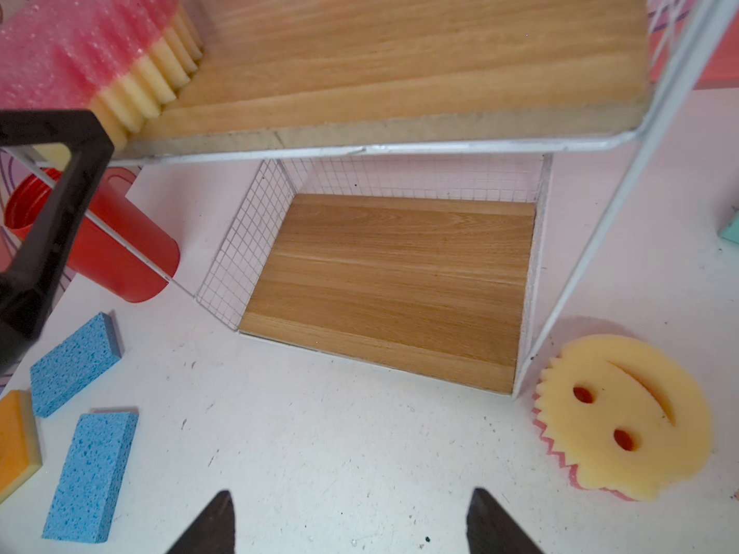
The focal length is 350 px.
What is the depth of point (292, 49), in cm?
15.2
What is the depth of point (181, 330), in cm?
44.4
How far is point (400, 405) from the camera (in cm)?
32.5
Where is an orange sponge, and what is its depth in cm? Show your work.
Position in the image: (5, 447)
Edge pixels: (2, 398), (9, 495)
Size in pixels = sqrt((9 - 2)^2 + (495 - 398)^2) = 97 px
Physical size ≈ 11.8 cm
Distance = focal length * physical size / size in pixels = 350 * 11.8 / 97 = 42.6 cm
